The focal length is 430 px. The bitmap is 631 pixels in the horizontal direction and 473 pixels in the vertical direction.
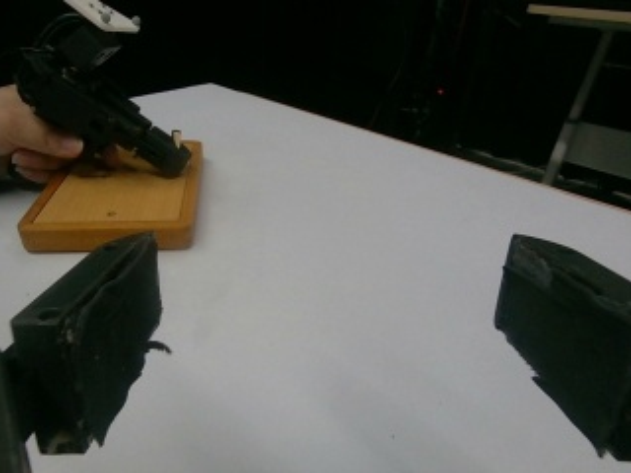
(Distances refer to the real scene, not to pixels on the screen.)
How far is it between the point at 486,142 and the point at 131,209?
5.801 ft

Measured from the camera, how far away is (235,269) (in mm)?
301

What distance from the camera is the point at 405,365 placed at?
9.46 inches

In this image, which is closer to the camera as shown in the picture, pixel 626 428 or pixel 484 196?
pixel 626 428

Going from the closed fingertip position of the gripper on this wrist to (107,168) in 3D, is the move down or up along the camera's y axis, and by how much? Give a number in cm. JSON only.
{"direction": "up", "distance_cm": 6.7}

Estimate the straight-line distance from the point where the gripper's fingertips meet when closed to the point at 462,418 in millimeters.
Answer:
150

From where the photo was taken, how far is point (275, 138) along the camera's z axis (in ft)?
1.726

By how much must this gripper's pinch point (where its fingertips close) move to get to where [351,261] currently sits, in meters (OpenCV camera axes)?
(0.026, 0.012, 0.208)

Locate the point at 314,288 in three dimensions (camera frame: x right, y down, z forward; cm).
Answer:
(-0.1, 3.5, 28.9)

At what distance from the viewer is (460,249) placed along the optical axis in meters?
0.347

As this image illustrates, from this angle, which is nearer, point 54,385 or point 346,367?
point 54,385

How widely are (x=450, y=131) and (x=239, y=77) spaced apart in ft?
2.895

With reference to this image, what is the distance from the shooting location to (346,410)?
21.2 cm

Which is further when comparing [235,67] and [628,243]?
[235,67]

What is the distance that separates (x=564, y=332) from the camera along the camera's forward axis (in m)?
0.079

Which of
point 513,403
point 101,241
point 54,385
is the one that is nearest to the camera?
point 54,385

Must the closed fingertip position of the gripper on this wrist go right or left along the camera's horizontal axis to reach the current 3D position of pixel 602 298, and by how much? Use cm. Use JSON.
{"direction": "right", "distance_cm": 4.4}

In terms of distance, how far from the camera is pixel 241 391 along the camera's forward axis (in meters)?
0.215

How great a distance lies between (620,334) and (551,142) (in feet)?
6.241

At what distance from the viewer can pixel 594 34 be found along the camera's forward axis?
4.926 feet

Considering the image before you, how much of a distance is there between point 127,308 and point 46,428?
22 millimetres

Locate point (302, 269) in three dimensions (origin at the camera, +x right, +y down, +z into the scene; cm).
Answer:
(-1.0, 2.3, 30.8)

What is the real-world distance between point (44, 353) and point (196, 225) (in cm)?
29.2

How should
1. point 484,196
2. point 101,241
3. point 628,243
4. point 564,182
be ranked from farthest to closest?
point 564,182 > point 484,196 > point 628,243 > point 101,241

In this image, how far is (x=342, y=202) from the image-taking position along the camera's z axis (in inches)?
15.70

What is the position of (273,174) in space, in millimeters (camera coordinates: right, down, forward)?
(-44, -64, 437)

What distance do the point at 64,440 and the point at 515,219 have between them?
0.399 meters
